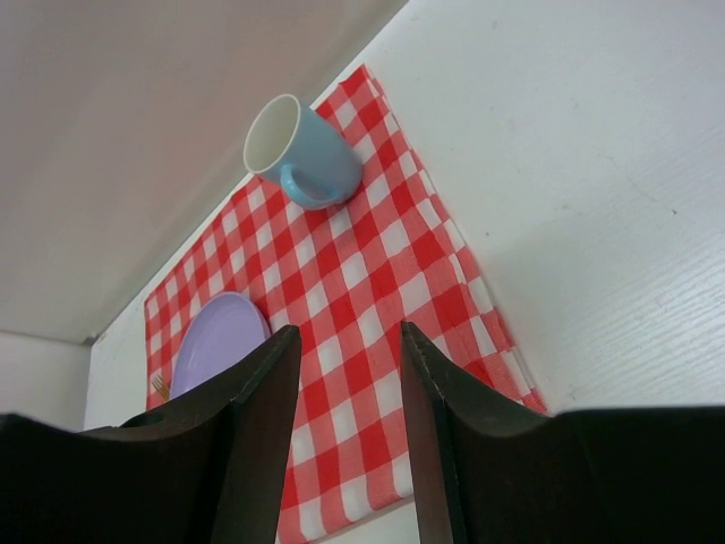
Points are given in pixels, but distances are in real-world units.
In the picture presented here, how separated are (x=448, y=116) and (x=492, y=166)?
8.1 centimetres

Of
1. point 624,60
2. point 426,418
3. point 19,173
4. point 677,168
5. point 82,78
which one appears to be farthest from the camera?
point 19,173

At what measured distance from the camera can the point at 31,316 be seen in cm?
83.4

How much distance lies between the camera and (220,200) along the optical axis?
711 millimetres

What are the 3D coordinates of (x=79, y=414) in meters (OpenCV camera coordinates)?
(-0.543, 0.265, 0.844)

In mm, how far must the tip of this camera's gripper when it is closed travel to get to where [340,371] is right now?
268

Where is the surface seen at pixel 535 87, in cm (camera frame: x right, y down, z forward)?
(13.8, -15.2, 36.0)

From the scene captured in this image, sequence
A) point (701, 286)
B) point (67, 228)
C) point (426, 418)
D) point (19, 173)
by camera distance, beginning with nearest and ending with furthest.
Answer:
point (426, 418), point (701, 286), point (19, 173), point (67, 228)

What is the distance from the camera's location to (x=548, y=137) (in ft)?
1.11

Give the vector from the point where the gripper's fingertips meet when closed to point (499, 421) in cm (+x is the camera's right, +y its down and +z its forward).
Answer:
(2.6, 0.4, -7.9)

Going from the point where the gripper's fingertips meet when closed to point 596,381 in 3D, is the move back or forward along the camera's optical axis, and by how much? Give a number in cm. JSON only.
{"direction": "forward", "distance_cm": 12.1}

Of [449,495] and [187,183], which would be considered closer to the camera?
[449,495]

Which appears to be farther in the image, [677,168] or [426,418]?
[677,168]

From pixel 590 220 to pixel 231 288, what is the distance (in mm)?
427

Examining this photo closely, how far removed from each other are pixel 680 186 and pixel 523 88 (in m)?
0.15

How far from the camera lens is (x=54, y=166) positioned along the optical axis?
58.9 centimetres

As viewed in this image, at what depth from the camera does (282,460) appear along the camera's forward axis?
116mm

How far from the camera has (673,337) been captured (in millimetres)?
251

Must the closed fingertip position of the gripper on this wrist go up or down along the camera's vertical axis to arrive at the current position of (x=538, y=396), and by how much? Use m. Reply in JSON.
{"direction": "down", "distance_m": 0.058}

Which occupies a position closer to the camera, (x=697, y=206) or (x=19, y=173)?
(x=697, y=206)

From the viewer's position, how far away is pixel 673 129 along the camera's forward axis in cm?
28.2

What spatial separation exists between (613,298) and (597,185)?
0.08m

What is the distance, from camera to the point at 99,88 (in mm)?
520

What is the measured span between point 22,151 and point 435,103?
0.52 meters

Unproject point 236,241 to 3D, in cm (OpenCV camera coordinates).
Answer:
(-17.0, -4.4, 59.2)

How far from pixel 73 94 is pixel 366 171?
36.3 cm

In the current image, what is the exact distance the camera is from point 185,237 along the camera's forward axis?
759 millimetres
